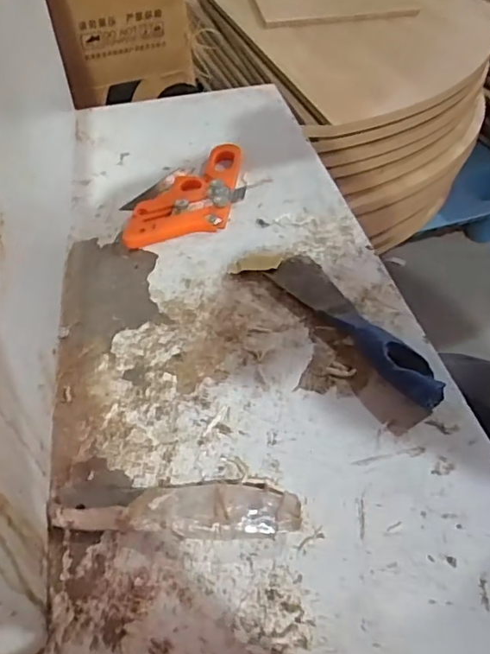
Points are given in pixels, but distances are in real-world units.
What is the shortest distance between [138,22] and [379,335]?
2.086ft

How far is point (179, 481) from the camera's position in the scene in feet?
1.145

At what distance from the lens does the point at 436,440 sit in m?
0.360

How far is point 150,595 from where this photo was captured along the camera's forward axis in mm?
305

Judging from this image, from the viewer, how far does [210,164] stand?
1.947 ft

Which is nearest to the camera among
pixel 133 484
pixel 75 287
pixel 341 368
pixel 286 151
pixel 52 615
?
pixel 52 615

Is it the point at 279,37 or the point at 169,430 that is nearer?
the point at 169,430

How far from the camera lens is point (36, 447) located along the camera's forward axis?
1.099 feet

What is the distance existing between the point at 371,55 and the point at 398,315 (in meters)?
0.764

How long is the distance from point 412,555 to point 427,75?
0.949 metres

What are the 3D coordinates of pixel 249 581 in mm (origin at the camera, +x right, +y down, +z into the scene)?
(2, 139, 307)

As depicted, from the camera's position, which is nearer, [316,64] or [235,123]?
[235,123]

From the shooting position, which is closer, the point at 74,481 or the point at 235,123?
the point at 74,481

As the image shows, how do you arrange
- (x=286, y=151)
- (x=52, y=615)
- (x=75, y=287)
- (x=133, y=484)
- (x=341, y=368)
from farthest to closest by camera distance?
(x=286, y=151) > (x=75, y=287) > (x=341, y=368) > (x=133, y=484) > (x=52, y=615)

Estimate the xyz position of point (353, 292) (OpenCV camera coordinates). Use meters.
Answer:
(0.090, -0.029, 0.456)

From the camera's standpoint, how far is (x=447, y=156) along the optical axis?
3.196ft

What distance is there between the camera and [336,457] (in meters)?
0.356

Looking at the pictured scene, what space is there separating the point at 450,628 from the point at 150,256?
1.183ft

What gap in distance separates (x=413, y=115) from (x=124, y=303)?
0.648 meters

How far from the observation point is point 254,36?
1088 mm

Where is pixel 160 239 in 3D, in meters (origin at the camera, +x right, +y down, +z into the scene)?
(-0.081, -0.083, 0.511)

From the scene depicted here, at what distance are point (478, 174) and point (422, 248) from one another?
21.6cm

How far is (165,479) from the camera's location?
0.351 metres
